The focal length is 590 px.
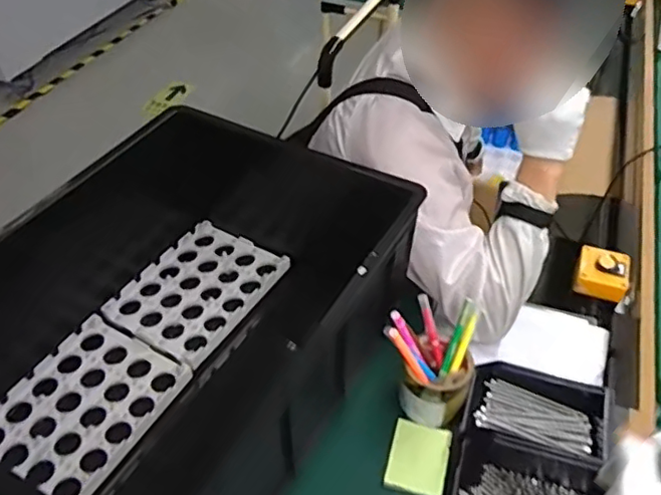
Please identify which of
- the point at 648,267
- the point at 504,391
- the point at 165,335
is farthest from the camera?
the point at 648,267

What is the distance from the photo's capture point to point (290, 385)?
2.185 ft

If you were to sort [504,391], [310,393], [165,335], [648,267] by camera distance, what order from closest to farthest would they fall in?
[310,393]
[504,391]
[165,335]
[648,267]

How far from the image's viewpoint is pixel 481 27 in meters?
0.768

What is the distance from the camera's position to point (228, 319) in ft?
2.871

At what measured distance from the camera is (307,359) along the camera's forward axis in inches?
26.83

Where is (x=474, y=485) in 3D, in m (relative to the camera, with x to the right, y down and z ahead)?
(0.171, 0.282, 0.683)

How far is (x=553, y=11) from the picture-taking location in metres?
0.724

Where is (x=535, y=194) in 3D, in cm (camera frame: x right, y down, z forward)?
(27.8, -7.2, 79.3)

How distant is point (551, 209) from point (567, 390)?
24.3cm

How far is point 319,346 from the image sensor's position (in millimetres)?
673

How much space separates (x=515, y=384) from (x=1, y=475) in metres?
0.663

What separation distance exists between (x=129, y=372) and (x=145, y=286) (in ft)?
0.515

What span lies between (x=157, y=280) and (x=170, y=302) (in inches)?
1.94

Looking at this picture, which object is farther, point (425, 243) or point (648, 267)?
point (648, 267)

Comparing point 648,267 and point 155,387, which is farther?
point 648,267

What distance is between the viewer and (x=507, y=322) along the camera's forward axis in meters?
0.824

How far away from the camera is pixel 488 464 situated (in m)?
0.722

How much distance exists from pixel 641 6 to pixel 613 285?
4.177ft

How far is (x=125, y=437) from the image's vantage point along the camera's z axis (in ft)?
2.443

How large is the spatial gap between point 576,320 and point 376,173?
432 millimetres

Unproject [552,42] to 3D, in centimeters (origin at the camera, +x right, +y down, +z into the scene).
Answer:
(27.4, -25.3, 73.2)

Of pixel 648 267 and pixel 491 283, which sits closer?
pixel 491 283
